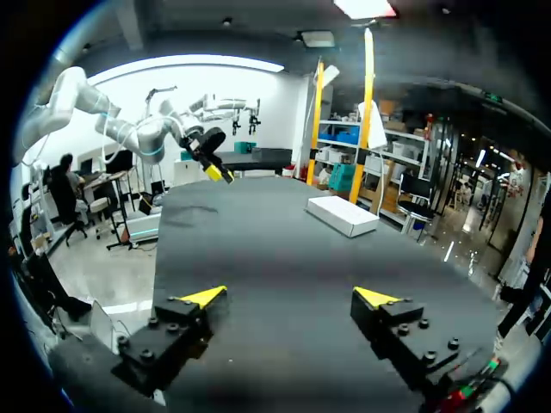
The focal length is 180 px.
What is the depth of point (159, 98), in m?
1.778
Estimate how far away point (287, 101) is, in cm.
320.2
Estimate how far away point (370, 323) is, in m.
0.074
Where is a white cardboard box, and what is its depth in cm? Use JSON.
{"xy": [350, 219], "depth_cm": 48.6}
